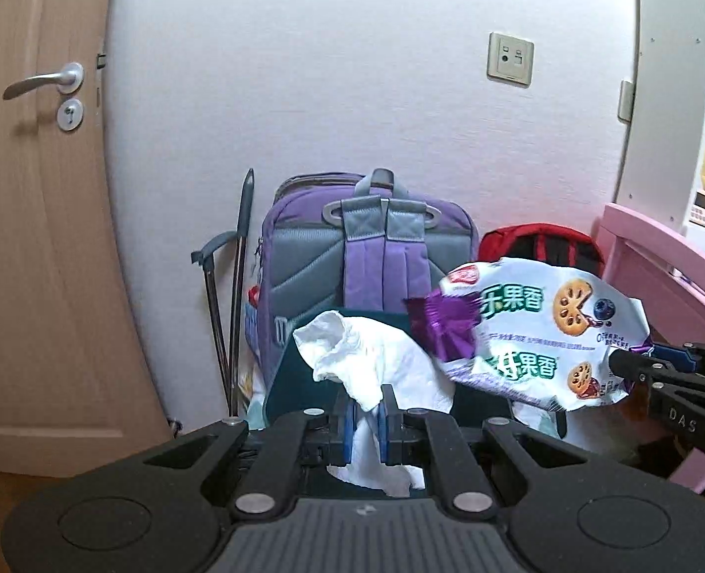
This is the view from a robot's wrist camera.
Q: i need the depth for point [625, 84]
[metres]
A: 0.499
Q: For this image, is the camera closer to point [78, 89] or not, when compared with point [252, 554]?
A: no
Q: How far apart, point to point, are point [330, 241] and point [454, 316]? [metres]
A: 0.292
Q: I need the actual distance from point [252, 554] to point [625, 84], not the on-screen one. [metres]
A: 0.843
